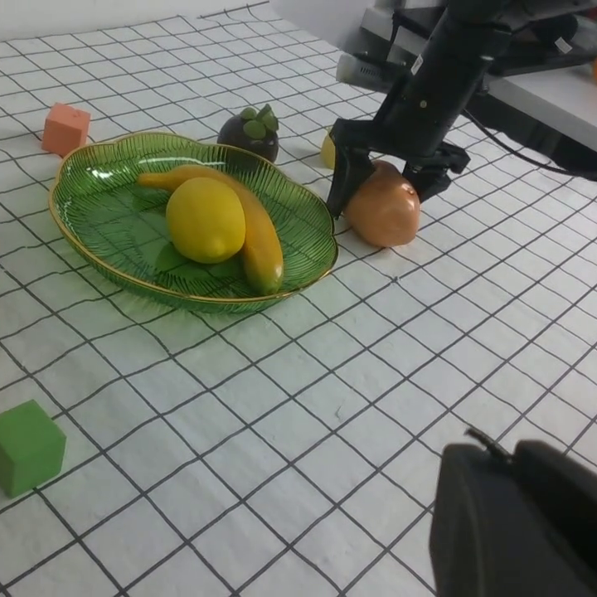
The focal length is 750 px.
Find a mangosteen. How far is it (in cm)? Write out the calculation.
Position in the image: (249, 131)
Endpoints: (230, 119), (277, 136)
Apparent size = √((277 − 230)² + (136 − 119)²) = 50 px
Physical size ≈ 5.0 cm
Distance = focal length × physical size ÷ apparent size = 750 × 5.0 ÷ 50 = 75.0 cm
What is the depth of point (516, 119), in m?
1.393
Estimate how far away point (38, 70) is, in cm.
90.7
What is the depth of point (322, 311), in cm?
65.4
